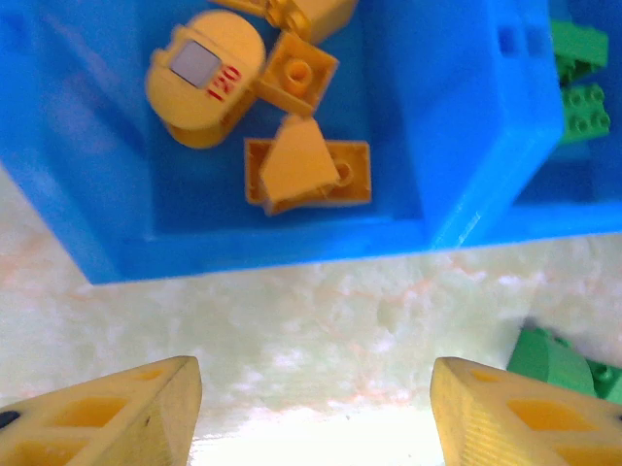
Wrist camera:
(1) Give me the in-plane correction for aiming the gripper at the green lego block seen at (588, 121). A rough figure will do.
Solution: Relative to where the gripper currently aims, the green lego block seen at (588, 121) lies 16cm right and 2cm up.
(2) Give me the in-plane correction for aiming the gripper at the blue tray seen at (445, 83). A rough figure will do.
Solution: Relative to where the gripper currently aims, the blue tray seen at (445, 83) lies 5cm right and 5cm up.
(3) Would the hand remain short of the green lego block seen at (588, 121) following a 20cm forward move along its axis? (yes/no)
Solution: No
(4) how much further does the gripper need to advance to be level with the blue tray seen at (445, 83)
A rough figure will do.
Solution: Measured along the approach axis, the fingertips are short of the blue tray seen at (445, 83) by 9cm.
